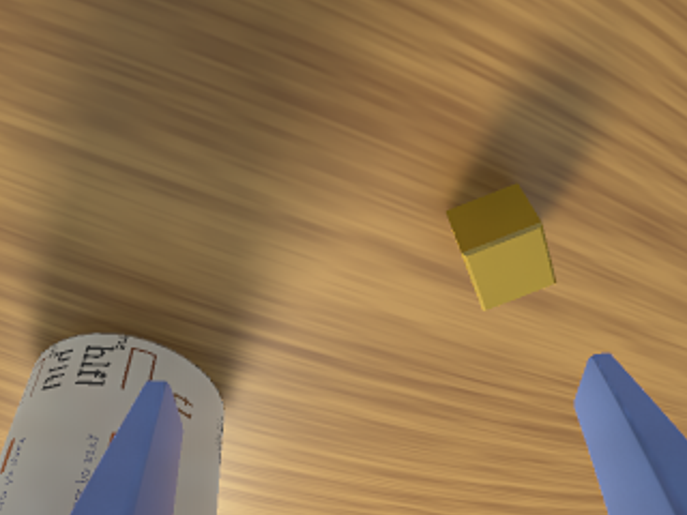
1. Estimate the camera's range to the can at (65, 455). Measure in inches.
About 6.0 in.
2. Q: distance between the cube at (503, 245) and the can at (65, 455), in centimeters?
About 13.2 cm.
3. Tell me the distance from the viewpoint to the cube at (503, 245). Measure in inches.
About 6.3 in.
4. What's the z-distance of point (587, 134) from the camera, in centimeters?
About 16.9 cm.
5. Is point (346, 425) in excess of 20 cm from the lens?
Yes.
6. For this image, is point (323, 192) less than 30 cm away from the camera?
Yes.
